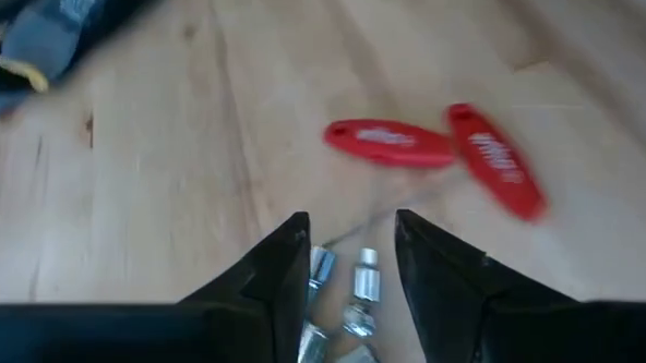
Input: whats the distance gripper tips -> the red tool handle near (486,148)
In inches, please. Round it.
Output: 5 inches
